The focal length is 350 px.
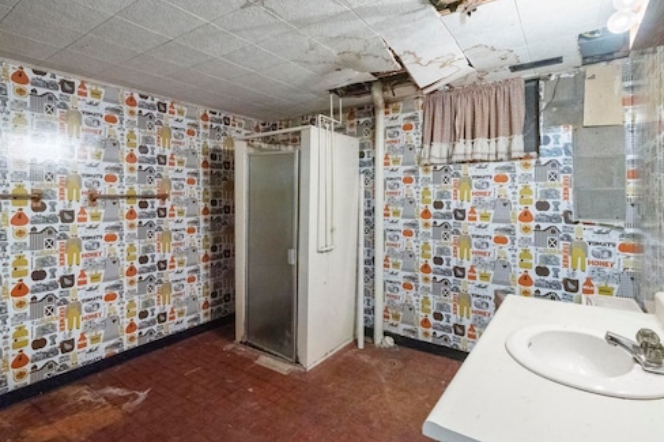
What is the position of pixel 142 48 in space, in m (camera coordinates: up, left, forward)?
(1.05, 1.16, 1.95)

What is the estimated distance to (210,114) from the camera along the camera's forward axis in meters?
3.40

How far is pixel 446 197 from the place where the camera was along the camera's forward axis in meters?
3.02

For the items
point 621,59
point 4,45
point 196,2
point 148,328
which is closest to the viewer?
point 196,2

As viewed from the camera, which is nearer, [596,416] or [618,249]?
[596,416]

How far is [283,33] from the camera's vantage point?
72.5 inches

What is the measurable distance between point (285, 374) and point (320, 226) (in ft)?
3.85

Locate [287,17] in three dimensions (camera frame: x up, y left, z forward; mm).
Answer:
(1035, 227, 1666)

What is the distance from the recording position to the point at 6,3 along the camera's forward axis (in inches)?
56.5

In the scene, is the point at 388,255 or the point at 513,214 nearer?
the point at 513,214

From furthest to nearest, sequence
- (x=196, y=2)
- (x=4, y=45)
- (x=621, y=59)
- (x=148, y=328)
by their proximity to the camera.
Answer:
(x=148, y=328) → (x=621, y=59) → (x=4, y=45) → (x=196, y=2)

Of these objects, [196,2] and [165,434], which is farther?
[165,434]

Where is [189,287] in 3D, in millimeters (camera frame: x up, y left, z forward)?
(-637, 1396, 3352)

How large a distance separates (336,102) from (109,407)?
2.99 metres

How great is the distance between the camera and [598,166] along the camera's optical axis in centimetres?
250

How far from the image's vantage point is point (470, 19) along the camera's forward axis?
1.77m

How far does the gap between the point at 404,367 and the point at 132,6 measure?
3.02 meters

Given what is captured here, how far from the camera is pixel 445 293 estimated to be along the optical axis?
308 centimetres

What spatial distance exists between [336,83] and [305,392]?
2.34m

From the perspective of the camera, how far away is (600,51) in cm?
221

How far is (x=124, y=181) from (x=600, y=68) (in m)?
3.63

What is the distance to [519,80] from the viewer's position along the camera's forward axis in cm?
266

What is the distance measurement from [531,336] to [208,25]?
6.67 feet
